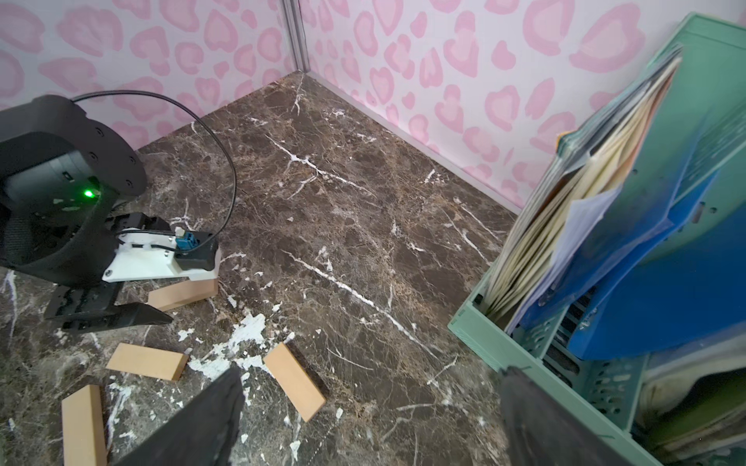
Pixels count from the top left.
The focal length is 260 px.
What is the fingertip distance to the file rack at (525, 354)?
about 9.3 in

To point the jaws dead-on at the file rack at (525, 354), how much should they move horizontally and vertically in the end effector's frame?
right: 6.1 in, down: 5.2 in

